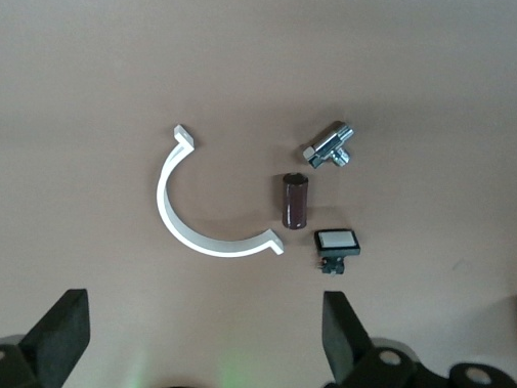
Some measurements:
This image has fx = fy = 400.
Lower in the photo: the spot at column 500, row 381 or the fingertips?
In the photo, the spot at column 500, row 381 appears lower than the fingertips.
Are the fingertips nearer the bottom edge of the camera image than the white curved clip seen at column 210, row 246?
Yes.
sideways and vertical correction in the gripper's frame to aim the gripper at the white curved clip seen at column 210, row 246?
The in-plane displacement from the gripper axis to the white curved clip seen at column 210, row 246 amounts to 1.5cm to the left and 6.9cm down.
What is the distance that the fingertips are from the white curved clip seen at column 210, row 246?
Around 33.1cm to the white curved clip seen at column 210, row 246.
